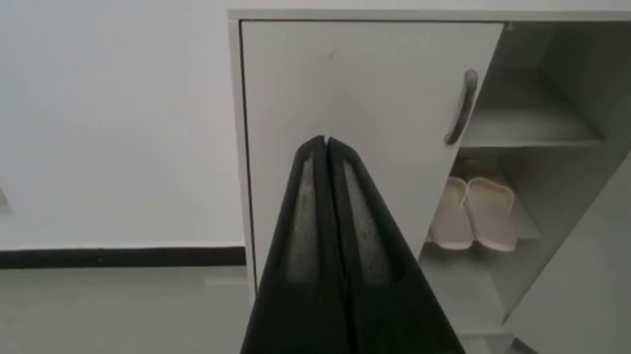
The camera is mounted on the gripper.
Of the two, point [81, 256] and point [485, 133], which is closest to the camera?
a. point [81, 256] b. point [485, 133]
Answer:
b
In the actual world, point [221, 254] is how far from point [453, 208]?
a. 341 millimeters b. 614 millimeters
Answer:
b
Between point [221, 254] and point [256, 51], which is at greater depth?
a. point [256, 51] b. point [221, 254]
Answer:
b
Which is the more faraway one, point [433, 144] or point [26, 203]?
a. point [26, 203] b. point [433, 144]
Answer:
a
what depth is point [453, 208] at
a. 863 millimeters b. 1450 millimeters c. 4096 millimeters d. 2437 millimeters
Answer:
a
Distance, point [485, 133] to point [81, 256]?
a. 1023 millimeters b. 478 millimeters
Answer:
a
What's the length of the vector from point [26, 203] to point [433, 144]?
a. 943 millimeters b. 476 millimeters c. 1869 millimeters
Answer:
a
